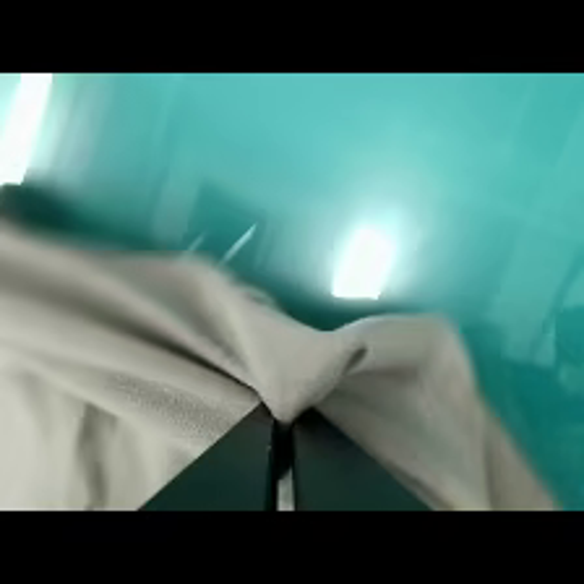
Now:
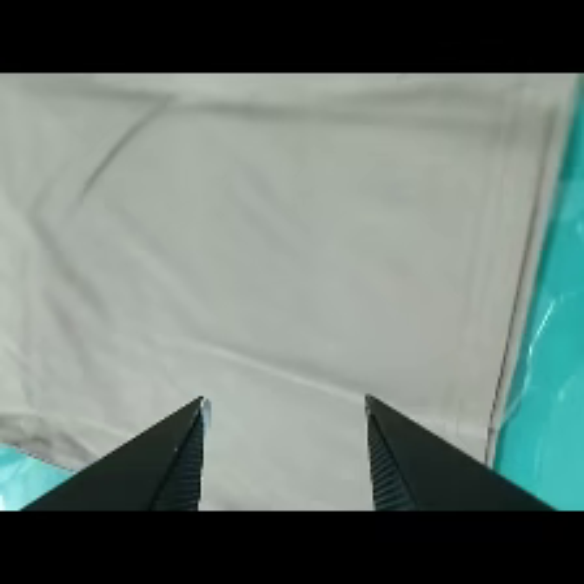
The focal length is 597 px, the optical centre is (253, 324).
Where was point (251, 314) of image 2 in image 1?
out of view
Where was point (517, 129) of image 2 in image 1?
out of view
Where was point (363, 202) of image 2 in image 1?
out of view
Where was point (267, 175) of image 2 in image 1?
out of view
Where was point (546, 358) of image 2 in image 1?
out of view
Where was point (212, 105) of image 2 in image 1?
out of view
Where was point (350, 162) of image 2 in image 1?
out of view
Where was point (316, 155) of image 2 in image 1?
out of view
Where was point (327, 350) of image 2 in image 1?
out of view
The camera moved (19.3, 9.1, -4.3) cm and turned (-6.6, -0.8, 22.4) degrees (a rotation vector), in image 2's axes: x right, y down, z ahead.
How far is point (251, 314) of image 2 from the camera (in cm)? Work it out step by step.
In image 1: out of view, so can't triangulate
Depth by eye ≈ 35.0 cm
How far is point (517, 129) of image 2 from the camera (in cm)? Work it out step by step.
In image 1: out of view, so can't triangulate
Depth by eye ≈ 27.2 cm
